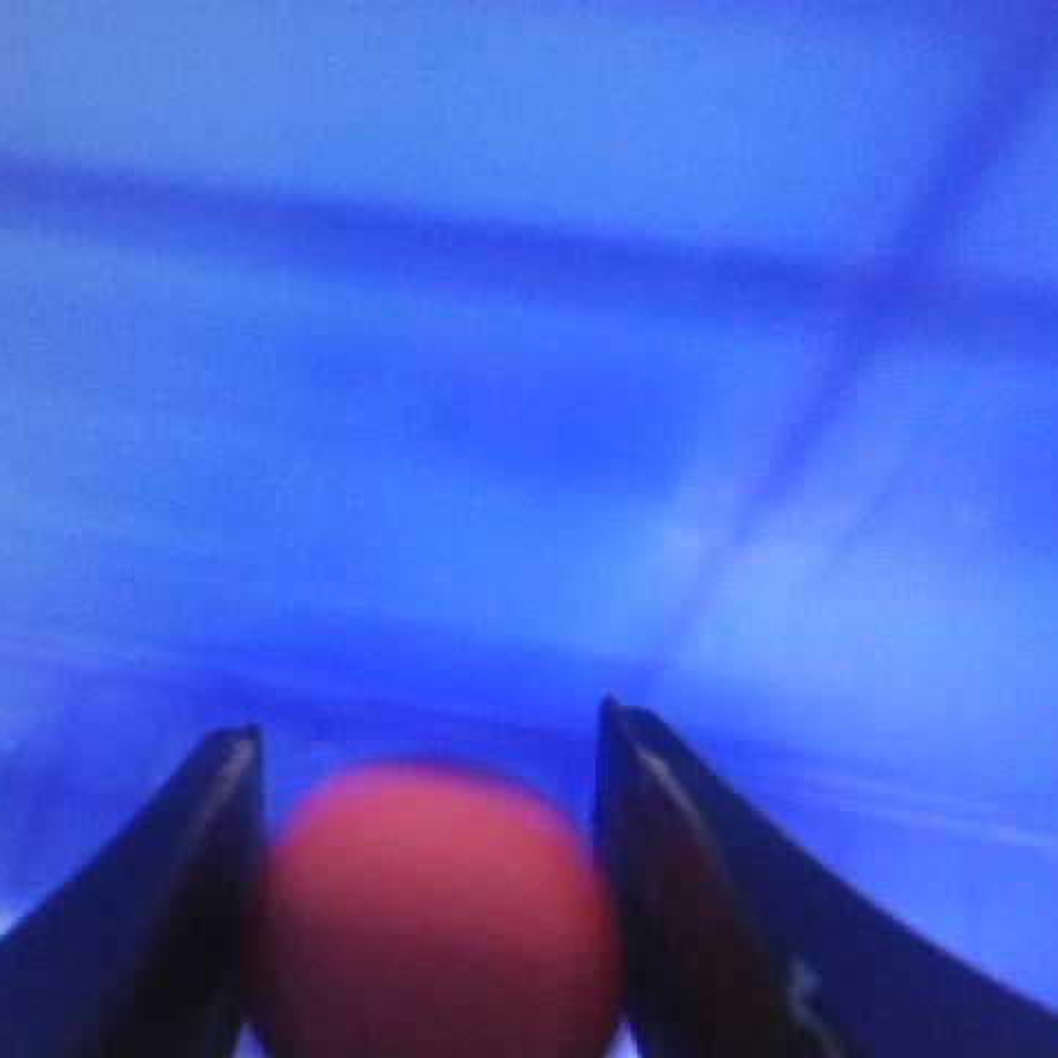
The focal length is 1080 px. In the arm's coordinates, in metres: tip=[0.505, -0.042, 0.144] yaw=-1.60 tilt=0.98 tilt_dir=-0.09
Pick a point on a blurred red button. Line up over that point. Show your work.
Blurred red button: at (435, 915)
Going straight down, the gripper lands at: (437, 802)
Gap right in the image ~ -0.002 m
Gap up in the image ~ -0.016 m
Image right, in the arm's axes = (cos(yaw), sin(yaw)) = (cos(-1.60), sin(-1.60)) = (-0.029, -1.000)
Image up, in the arm's axes = (-sin(yaw), cos(yaw)) = (1.000, -0.029)
Move = gap right * image right + gap up * image up = -0.002 * (-0.029, -1.000) + (-0.016) * (1.000, -0.029) = (-0.016, 0.002) m
Goal = tip + move = (0.505, -0.042) + (-0.016, 0.002) = (0.489, -0.040) m
Length of the move = sqrt((-0.016)**2 + 0.002**2) = 0.016 m
Lined up already (within 0.02 m)? 0.016 < 0.02, so yes
